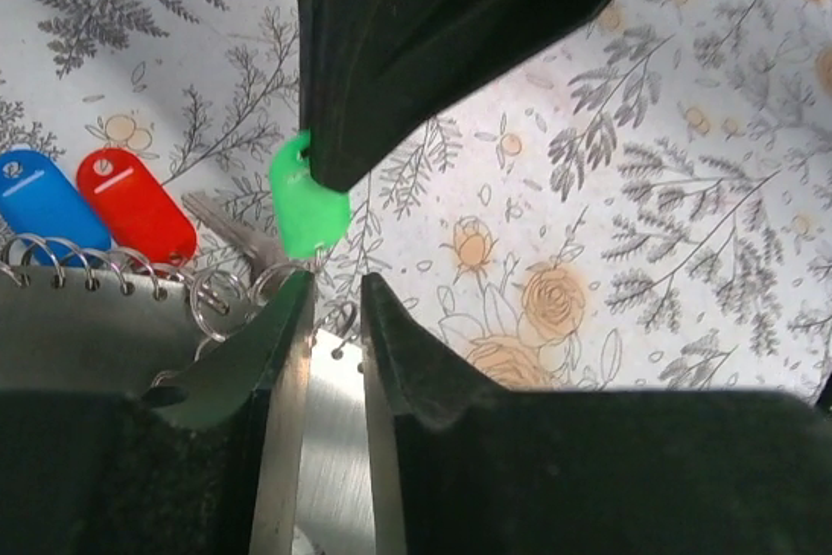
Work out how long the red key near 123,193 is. about 4.7 cm
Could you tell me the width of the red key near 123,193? about 2.1 cm
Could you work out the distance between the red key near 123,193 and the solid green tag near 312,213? about 7.2 cm
